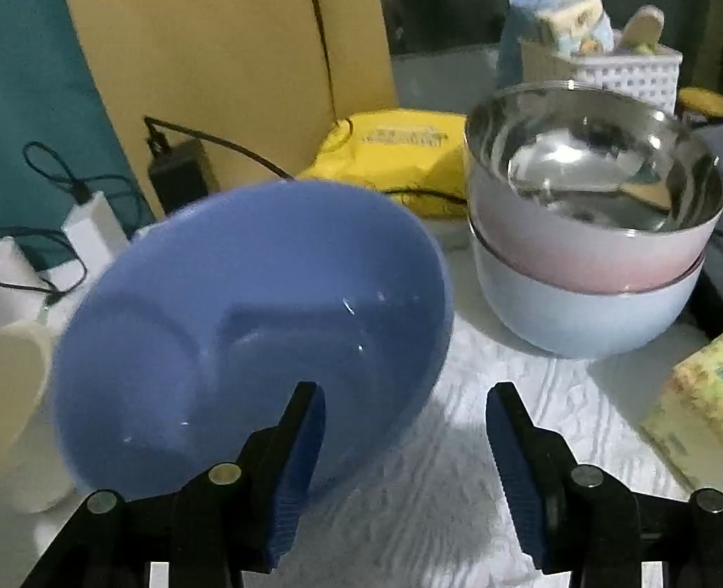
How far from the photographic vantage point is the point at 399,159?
268 mm

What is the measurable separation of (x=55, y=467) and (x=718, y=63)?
3.911 ft

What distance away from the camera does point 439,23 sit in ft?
1.634

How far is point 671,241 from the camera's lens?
0.119 meters

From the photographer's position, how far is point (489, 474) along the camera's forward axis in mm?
169

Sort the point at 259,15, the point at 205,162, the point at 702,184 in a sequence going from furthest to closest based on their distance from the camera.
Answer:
the point at 205,162
the point at 259,15
the point at 702,184

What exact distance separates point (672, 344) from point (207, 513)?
0.225 m

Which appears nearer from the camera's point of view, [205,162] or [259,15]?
[259,15]

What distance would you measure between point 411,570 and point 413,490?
37 mm

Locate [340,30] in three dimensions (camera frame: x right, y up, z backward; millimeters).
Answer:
(-19, 185, -267)

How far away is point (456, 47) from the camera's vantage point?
53.1 cm

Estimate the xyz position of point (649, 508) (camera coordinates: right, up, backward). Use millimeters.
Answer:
(55, -44, -64)

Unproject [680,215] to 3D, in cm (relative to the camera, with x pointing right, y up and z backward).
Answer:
(13.2, 3.2, -14.3)

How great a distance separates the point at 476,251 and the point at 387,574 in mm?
146

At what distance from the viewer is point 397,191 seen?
0.860 feet

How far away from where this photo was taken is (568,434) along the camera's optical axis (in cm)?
17.2

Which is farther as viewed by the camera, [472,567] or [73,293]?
[73,293]

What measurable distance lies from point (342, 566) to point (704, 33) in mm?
1175

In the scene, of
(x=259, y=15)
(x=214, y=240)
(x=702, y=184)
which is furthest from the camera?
(x=259, y=15)

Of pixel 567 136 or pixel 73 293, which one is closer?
pixel 567 136

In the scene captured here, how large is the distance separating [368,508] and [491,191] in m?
0.139

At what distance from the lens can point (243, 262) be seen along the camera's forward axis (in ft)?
0.715

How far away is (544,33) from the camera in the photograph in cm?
22.8
